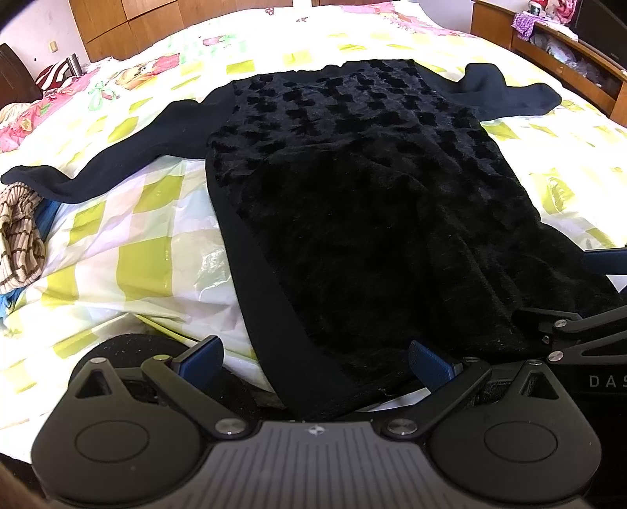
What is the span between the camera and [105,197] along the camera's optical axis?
0.277 metres

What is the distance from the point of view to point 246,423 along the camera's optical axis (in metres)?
0.061

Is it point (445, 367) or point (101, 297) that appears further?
point (101, 297)

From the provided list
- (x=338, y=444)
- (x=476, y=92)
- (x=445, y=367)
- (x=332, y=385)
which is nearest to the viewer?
(x=338, y=444)

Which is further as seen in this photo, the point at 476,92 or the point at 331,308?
the point at 476,92

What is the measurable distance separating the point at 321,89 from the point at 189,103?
0.172m

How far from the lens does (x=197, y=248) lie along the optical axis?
0.647ft

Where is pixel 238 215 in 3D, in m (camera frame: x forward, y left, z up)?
(0.201, 0.055, 0.040)

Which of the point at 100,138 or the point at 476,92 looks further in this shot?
the point at 100,138

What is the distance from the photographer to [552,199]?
0.227 m

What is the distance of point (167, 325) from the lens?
0.165 meters

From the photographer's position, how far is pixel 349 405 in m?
0.130

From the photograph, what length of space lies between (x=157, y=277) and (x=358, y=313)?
14.3 cm

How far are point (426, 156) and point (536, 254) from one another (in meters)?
0.128

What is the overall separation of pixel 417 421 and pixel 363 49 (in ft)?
1.934

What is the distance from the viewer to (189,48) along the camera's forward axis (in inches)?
23.69

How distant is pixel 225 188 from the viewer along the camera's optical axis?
0.219m

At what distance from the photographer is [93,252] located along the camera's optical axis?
22.9cm

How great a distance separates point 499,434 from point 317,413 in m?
0.094

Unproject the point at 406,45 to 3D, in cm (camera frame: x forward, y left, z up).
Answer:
(46.4, -19.5, 48.6)

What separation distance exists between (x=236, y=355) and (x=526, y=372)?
0.136m

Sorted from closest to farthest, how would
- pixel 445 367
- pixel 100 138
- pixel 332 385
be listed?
pixel 445 367
pixel 332 385
pixel 100 138

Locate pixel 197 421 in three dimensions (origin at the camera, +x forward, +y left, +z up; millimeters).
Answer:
(60, 28, -36)
